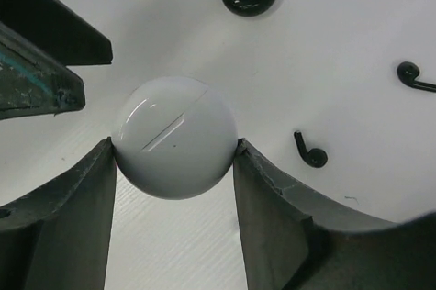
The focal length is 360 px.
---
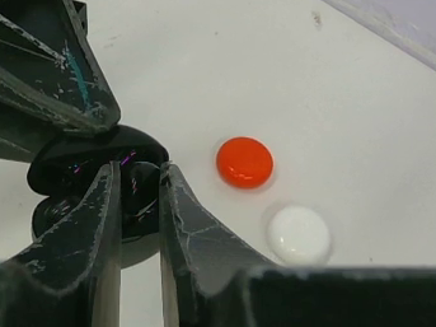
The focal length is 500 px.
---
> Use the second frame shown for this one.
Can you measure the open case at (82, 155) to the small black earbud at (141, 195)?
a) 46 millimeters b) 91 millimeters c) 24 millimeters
c
